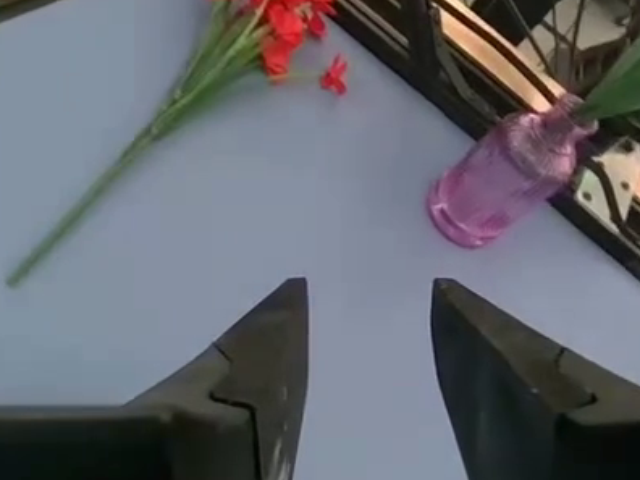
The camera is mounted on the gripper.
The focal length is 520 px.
| true length of the purple vase at (517, 165) | 12.3 cm |
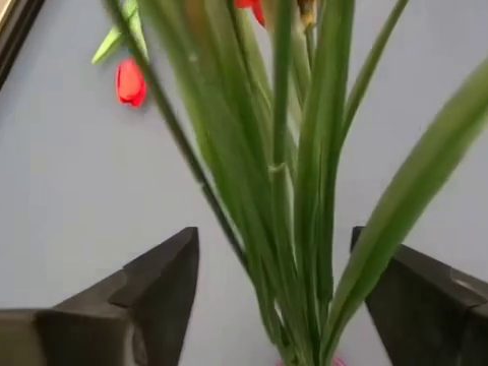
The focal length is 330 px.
| true length of the red tulip at (130, 80) | 4.9 cm |
